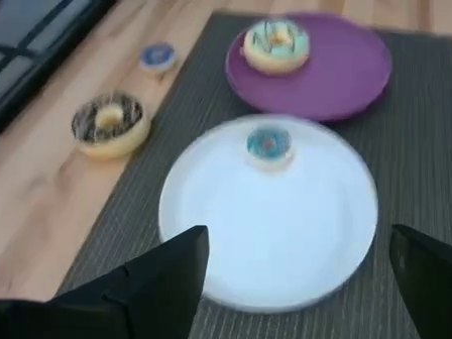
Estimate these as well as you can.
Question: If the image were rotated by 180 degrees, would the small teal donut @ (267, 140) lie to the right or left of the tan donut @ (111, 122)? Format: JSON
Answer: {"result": "left"}

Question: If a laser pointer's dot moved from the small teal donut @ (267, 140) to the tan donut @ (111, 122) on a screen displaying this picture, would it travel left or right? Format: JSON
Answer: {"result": "left"}

